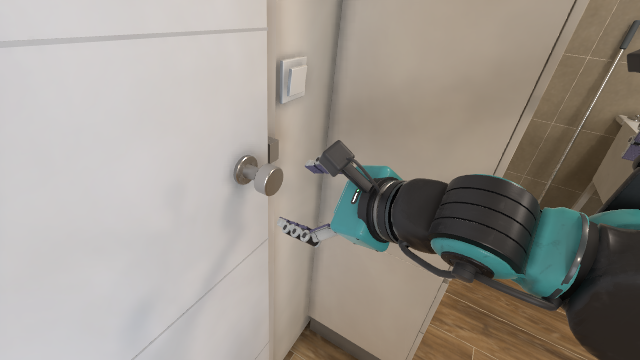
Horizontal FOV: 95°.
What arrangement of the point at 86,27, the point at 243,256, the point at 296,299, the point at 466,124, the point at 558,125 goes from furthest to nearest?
the point at 558,125, the point at 296,299, the point at 466,124, the point at 243,256, the point at 86,27

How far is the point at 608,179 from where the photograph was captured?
1.47 m

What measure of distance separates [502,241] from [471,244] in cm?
1.9

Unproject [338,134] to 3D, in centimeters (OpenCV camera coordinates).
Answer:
(5.1, -12.5, 81.0)

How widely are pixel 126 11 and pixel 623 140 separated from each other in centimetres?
205.2

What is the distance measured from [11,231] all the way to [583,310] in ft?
1.38

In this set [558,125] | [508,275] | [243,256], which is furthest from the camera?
[558,125]

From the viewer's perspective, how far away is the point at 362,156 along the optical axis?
31.52 inches

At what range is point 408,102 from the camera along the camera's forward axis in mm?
677

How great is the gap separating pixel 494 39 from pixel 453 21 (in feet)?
0.27

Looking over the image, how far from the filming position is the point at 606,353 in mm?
185

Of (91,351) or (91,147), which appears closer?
(91,147)

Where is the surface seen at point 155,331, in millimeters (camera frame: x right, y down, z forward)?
(-239, 220, 428)

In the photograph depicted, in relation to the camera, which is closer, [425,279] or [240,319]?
[240,319]

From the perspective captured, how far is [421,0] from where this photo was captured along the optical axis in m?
0.58

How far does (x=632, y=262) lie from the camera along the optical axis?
168mm

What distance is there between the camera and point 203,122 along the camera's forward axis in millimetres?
374

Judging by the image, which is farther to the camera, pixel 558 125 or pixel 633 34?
pixel 558 125

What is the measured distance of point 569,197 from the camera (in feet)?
6.21

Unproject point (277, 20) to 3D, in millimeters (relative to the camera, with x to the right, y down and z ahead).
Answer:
(-73, -273, 504)

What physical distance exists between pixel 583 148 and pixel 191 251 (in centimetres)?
221.3

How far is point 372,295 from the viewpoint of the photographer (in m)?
1.02

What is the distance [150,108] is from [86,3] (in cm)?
9.9
